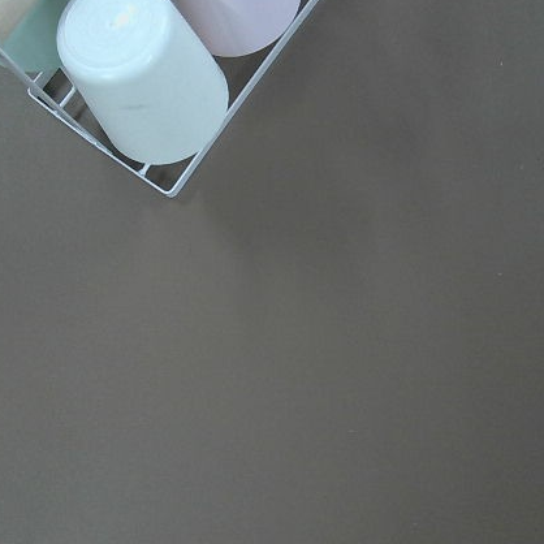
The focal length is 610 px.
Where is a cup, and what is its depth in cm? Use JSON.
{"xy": [136, 61], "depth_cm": 26.7}
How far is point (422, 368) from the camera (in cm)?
39.2
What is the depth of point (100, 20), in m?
0.271
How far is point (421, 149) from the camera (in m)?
0.410
